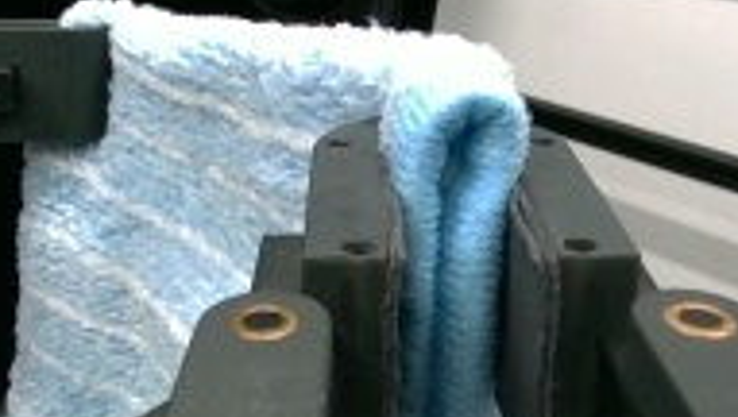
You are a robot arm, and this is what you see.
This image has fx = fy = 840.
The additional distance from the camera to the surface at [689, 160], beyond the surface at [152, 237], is 37 in.
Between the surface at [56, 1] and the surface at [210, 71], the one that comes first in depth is the surface at [210, 71].
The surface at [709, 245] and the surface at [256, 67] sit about 56 in from each other.
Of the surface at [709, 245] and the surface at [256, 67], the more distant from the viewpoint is the surface at [709, 245].
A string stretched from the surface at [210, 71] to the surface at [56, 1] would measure 49 in.
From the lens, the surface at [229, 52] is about 6 in away.
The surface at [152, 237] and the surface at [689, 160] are 41 in apart.
